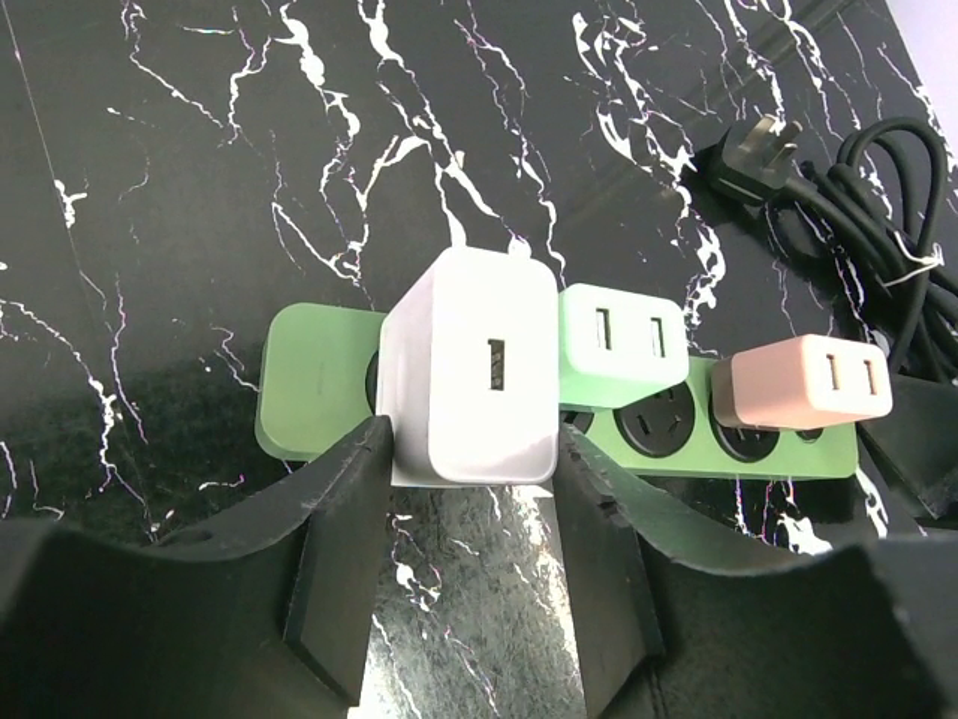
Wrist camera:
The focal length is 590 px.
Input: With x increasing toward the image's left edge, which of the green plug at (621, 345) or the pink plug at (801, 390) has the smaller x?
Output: the pink plug
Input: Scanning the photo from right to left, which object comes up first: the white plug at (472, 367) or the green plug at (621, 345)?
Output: the green plug
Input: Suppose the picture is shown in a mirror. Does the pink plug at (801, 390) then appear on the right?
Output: no
